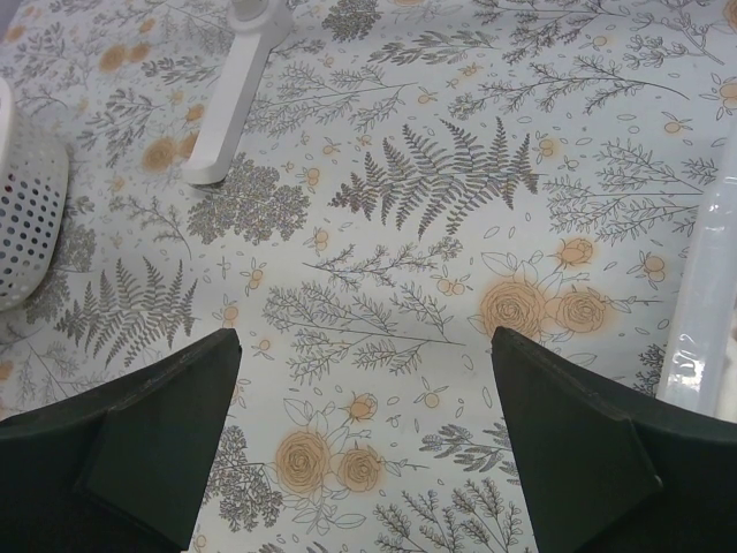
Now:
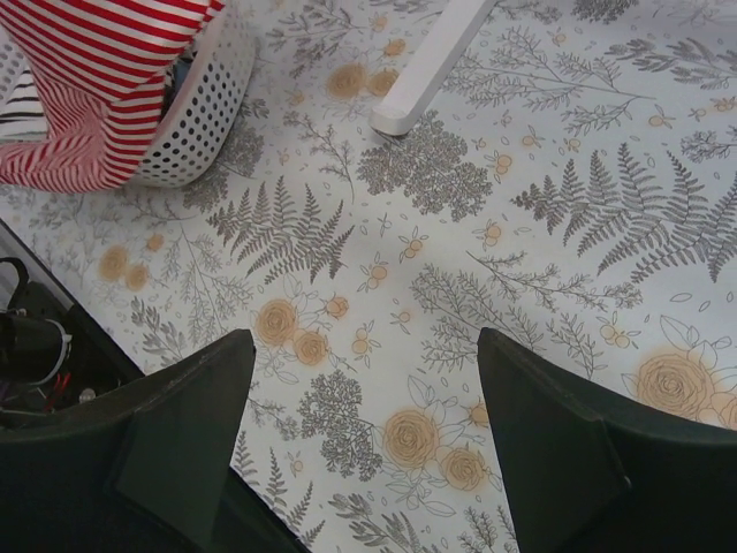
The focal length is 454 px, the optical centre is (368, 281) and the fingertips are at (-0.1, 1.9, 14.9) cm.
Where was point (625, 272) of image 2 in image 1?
[441, 228]
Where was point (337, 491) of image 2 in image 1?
[247, 549]
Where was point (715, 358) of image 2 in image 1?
[536, 272]
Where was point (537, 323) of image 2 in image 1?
[382, 302]
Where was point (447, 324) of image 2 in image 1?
[304, 336]
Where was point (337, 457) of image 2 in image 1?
[238, 513]
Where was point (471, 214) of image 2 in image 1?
[298, 229]
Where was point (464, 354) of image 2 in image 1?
[328, 357]
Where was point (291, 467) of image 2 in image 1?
[195, 545]
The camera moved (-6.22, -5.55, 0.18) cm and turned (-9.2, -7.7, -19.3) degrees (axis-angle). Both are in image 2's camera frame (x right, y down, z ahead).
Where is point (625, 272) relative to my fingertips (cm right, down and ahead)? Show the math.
In image 1: (441, 228)
Lens distortion: small
Without the rotation = (441, 228) rotated by (9.2, 7.7, 19.3) degrees = (534, 190)
Parallax in x = 534 - 625 = -91 px
Pixels from centre = 534 - 368 = 166 px
Depth = (focal length * move right - pixels from centre * move ahead) / parallax = (454 * (-6.22) - 166 * 0.18) / (-91) = (-2823.88 - 29.88) / (-91) = -2853.76 / (-91) = 31.4 cm
Right of the camera ~ 18.0 cm
Down from the camera ~ -0.6 cm
Offset = (right, down, depth) - fingertips = (18.0, -0.6, 31.4) - (-0.1, 1.9, 14.9) = (18.1, -2.5, 16.5) cm
Between the fingers? no
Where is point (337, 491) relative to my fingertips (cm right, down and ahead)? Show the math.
In image 1: (247, 549)
Lens distortion: small
Without the rotation = (247, 549) rotated by (9.2, 7.7, 19.3) degrees = (254, 414)
Parallax in x = 254 - 337 = -83 px
Pixels from centre = 254 - 368 = -114 px
Depth = (focal length * move right - pixels from centre * move ahead) / parallax = (454 * (-6.22) - (-114) * 0.18) / (-83) = (-2823.88 - (-20.52)) / (-83) = -2803.36 / (-83) = 33.8 cm
Right of the camera = (x - centre x) * depth / focal length = (337 - 368) * 33.8 / 454 = -2.3 cm
Down from the camera = (y - centre y) * depth / focal length = (491 - 281) * 33.8 / 454 = 15.6 cm
Offset = (right, down, depth) - fingertips = (-2.3, 15.6, 33.8) - (-0.1, 1.9, 14.9) = (-2.2, 13.7, 18.9) cm
Between the fingers? no
